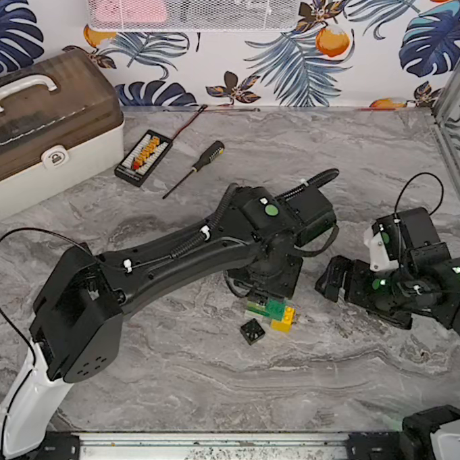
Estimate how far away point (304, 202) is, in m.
0.660
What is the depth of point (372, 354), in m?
0.867
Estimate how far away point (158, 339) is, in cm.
88.4
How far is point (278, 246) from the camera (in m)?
0.592
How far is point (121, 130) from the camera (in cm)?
102.9
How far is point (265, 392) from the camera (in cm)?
82.9
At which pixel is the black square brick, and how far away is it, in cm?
(251, 332), 87.2 cm
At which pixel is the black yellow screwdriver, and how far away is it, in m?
(209, 155), 1.116 m
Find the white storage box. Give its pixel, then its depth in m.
(26, 137), 0.901 m
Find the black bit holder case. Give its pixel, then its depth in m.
(143, 157), 1.114 m
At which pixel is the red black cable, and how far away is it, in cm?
(201, 109), 123.4 cm
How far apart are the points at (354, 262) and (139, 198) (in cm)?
48.0
